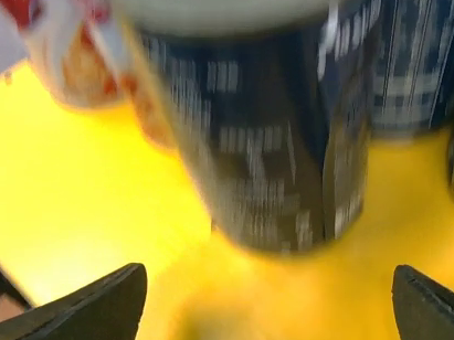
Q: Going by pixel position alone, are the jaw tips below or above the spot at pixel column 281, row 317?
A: above
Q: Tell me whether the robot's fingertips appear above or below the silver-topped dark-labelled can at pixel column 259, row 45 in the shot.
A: below
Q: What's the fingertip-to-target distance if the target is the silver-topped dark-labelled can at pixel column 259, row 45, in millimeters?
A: about 81 millimeters
